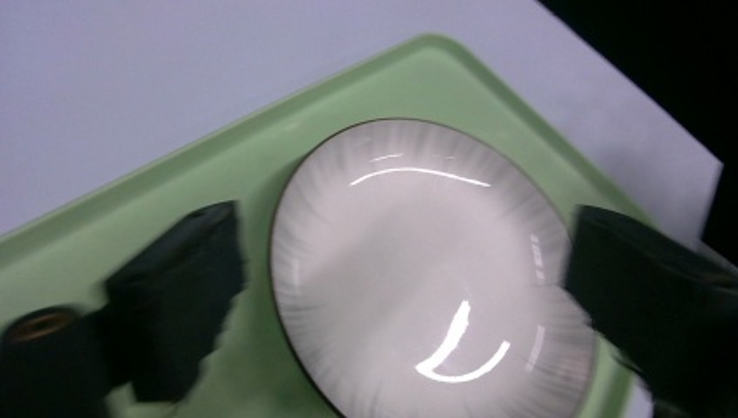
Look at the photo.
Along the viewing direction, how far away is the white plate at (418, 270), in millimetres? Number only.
216

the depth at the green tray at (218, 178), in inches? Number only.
8.0

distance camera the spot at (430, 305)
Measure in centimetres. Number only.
20.8

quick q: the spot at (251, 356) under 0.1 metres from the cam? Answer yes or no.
no

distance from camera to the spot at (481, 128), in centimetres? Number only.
30.0

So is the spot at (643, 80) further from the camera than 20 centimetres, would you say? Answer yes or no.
yes

